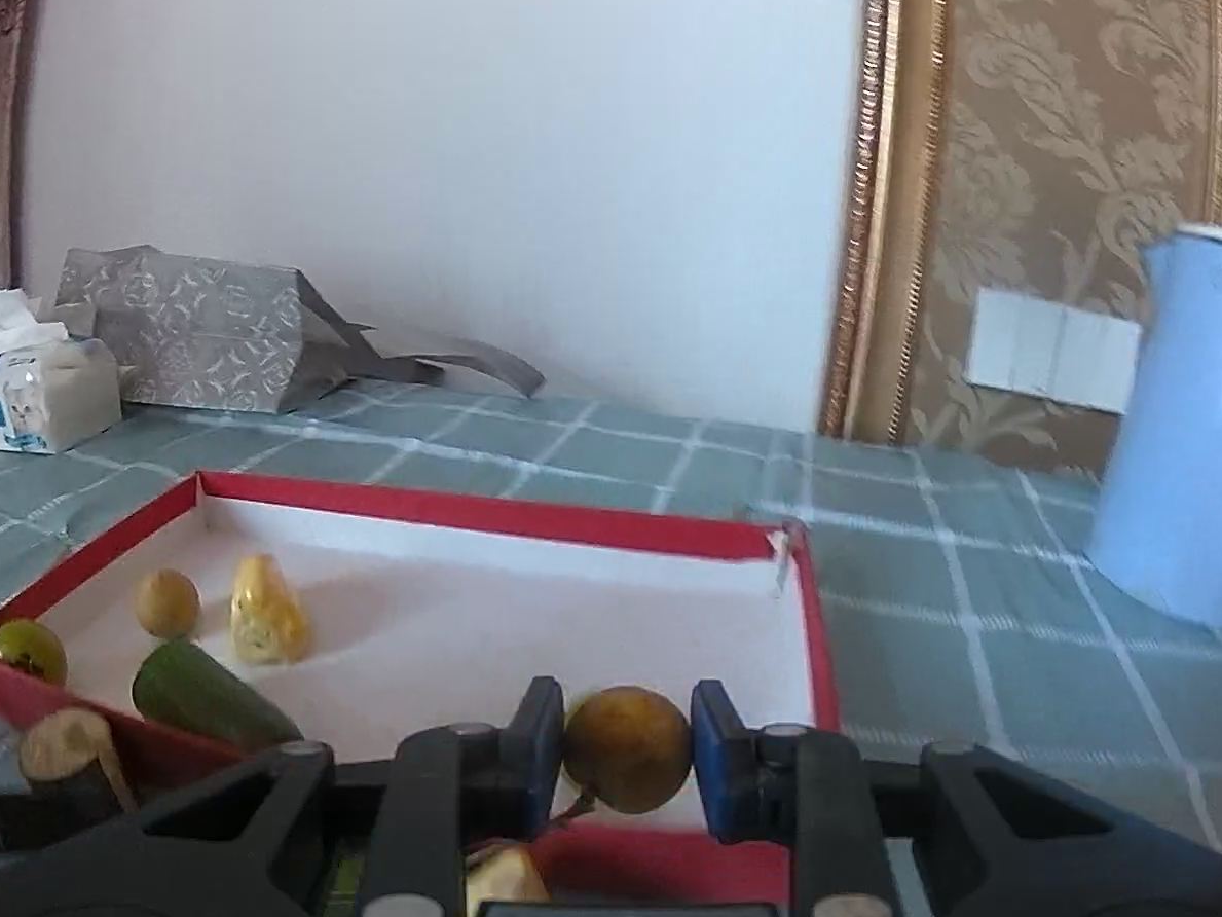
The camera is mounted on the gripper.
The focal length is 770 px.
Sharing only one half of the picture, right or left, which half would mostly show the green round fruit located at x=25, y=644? left
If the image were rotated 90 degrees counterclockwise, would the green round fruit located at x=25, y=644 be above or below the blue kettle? below
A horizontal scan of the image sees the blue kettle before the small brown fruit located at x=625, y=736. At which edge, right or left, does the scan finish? left
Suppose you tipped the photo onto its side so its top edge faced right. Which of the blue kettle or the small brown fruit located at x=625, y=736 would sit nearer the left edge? the small brown fruit
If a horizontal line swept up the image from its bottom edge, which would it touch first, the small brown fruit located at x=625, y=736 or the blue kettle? the small brown fruit
